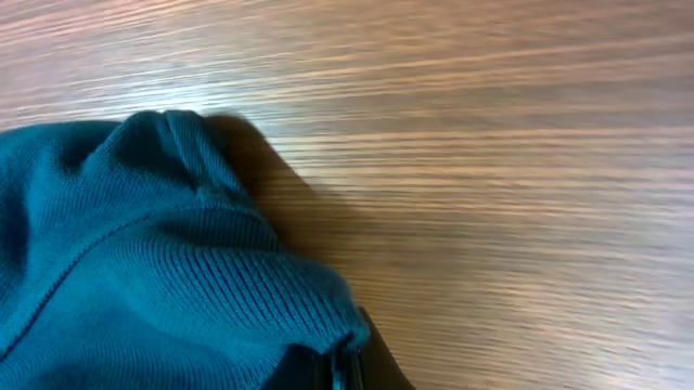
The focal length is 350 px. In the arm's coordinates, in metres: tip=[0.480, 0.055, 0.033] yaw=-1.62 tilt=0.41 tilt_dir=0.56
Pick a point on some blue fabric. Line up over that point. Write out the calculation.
Blue fabric: pixel (159, 297)
Going straight down, the gripper lands at: (370, 274)
Offset right in the picture ≈ -0.055 m
Offset up in the picture ≈ 0.003 m
Picture right, in the arm's axes = (cos(yaw), sin(yaw)) = (cos(-1.62), sin(-1.62)) = (-0.049, -0.999)
Picture up, in the arm's axes = (-sin(yaw), cos(yaw)) = (0.999, -0.049)
Move = offset right × picture right + offset up × picture up = -0.055 × (-0.049, -0.999) + 0.003 × (0.999, -0.049) = (0.006, 0.055) m
Goal = tip + move = (0.480, 0.055) + (0.006, 0.055) = (0.486, 0.110) m
Length of the move = √(0.006² + 0.055²) = 0.055 m
Lined up already (within 0.02 m)? 0.055 ≥ 0.02, so no
